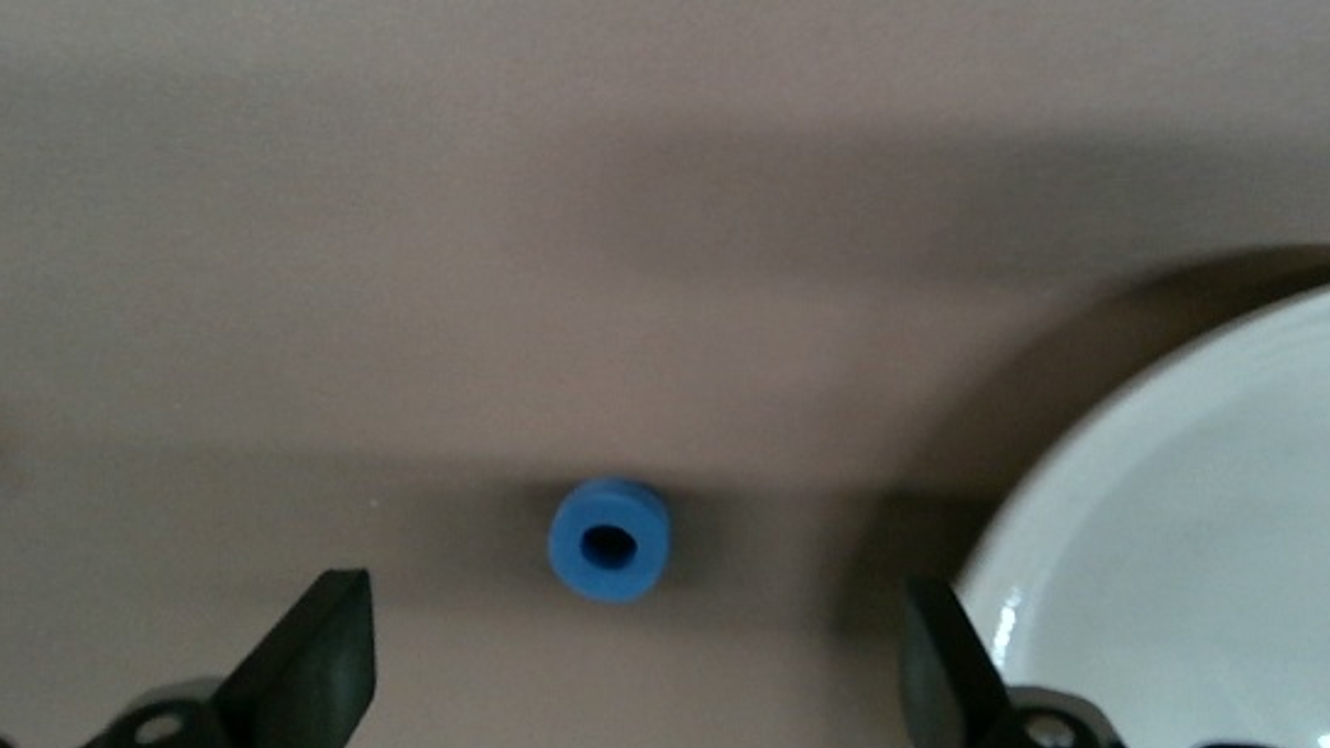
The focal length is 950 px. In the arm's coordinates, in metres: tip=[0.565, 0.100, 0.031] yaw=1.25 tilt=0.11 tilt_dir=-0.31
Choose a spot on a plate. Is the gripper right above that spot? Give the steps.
Plate: at (1243, 558)
Spot straight below the gripper: (652, 521)
Offset right in the image ≈ 0.125 m
Offset up in the image ≈ -0.014 m
Image right, in the arm's axes = (cos(yaw), sin(yaw)) = (cos(1.25), sin(1.25)) = (0.315, 0.949)
Image up, in the arm's axes = (-sin(yaw), cos(yaw)) = (-0.949, 0.315)
Move = offset right · image right + offset up · image up = 0.125 · (0.315, 0.949) + (-0.014) · (-0.949, 0.315) = (0.053, 0.114) m
Target = tip + move = (0.565, 0.100) + (0.053, 0.114) = (0.618, 0.214) m
Distance to move = √(0.053² + 0.114²) = 0.126 m
Lined up (within 0.02 m)? 0.126 ≥ 0.02, so no
